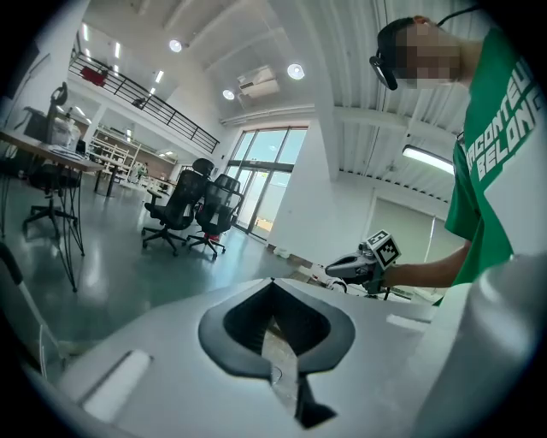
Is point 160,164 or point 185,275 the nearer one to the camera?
point 185,275

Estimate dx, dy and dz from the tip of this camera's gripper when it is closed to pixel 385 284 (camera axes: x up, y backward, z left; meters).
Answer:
(-0.132, -0.144, -0.291)

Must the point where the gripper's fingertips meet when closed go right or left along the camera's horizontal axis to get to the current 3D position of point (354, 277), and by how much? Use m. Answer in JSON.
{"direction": "right", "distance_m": 0.215}

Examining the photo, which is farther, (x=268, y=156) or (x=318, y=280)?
(x=268, y=156)

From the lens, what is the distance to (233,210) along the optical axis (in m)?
1.758

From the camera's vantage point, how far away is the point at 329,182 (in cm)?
328.7

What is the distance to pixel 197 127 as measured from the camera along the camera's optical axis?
492.4cm

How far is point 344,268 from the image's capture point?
0.308 metres

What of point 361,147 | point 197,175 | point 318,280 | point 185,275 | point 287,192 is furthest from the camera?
point 287,192

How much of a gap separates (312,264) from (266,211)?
2.280 metres

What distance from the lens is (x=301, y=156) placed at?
3.808 m

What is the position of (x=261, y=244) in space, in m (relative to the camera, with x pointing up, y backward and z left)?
(-0.884, -3.826, 0.352)

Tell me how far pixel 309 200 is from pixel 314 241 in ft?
3.660

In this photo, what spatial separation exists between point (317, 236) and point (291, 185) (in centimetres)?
168.5

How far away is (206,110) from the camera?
4909 millimetres

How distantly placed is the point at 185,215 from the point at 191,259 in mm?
561

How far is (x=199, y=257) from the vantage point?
1.569 meters

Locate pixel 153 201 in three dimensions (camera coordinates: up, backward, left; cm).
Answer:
(15.2, -114.2, 134.0)

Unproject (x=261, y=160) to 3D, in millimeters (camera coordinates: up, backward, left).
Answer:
(2211, -4985, 472)

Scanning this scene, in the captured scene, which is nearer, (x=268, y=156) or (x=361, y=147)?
(x=361, y=147)

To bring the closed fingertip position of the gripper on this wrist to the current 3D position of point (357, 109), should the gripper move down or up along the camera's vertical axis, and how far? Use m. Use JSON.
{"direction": "up", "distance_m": 1.459}

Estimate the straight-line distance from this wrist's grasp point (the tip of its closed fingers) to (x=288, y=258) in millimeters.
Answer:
3427

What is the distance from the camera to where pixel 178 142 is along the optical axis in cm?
441.6

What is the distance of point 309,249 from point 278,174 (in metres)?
2.746

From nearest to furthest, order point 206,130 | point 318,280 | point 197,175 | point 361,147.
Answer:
point 197,175
point 361,147
point 318,280
point 206,130

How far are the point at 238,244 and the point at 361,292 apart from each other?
308.2 centimetres

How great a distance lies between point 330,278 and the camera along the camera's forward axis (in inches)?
104.05
